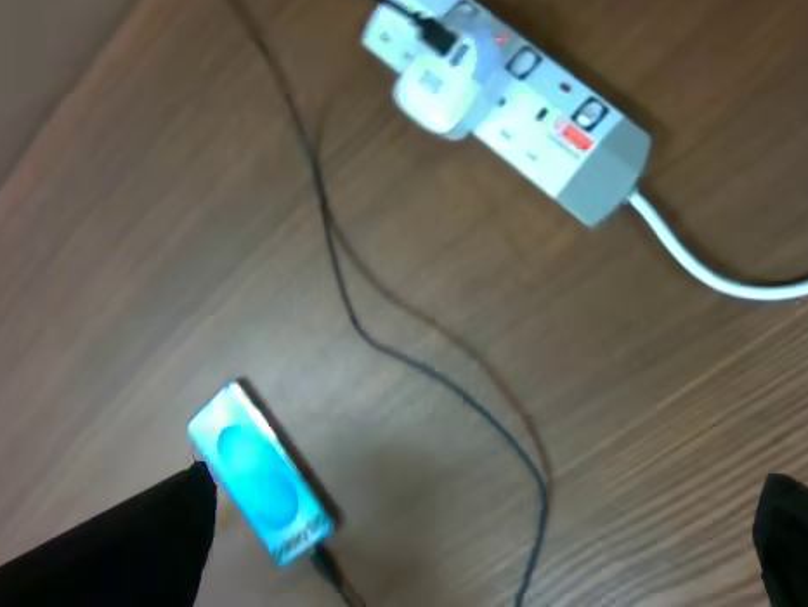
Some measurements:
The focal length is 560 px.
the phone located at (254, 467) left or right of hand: left
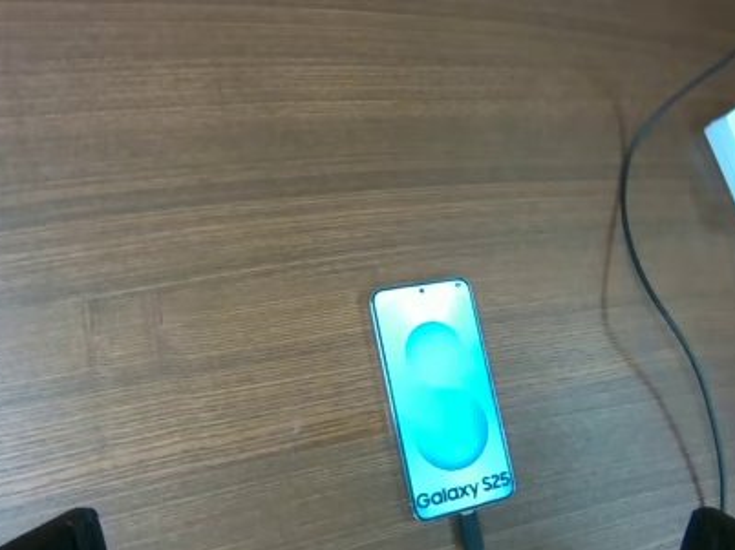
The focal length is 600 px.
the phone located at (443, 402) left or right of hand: right
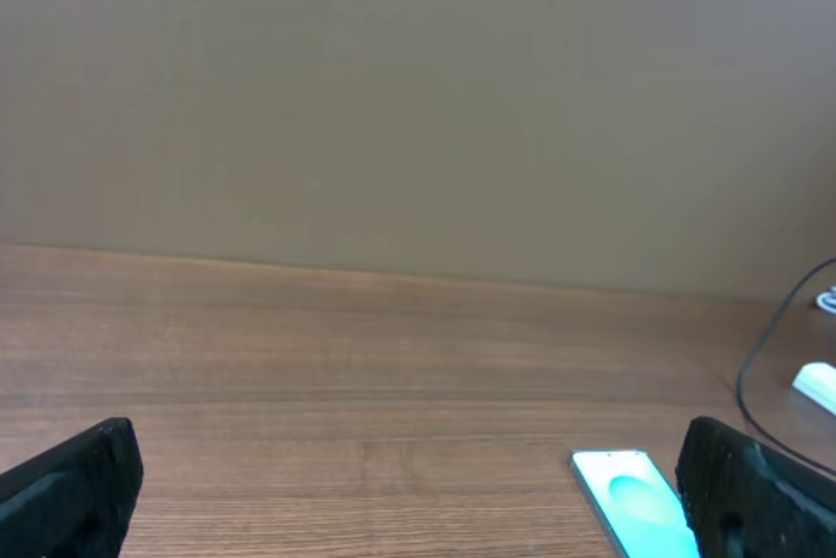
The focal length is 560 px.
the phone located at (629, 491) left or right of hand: right
